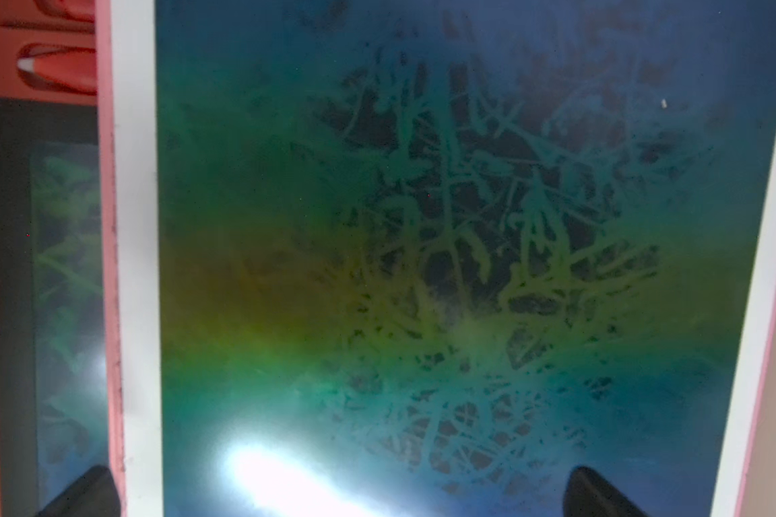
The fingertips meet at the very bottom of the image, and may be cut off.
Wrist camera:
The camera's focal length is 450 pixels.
Query: Looking at the gripper, is the pink-edged writing tablet at [446, 117] off to its left or its right?
Result: right
Query: If the hand keeps moving straight where it points, how far until the fingertips are level with the pink-edged writing tablet at [446, 117]? Answer in centimeters.
Result: 5.5
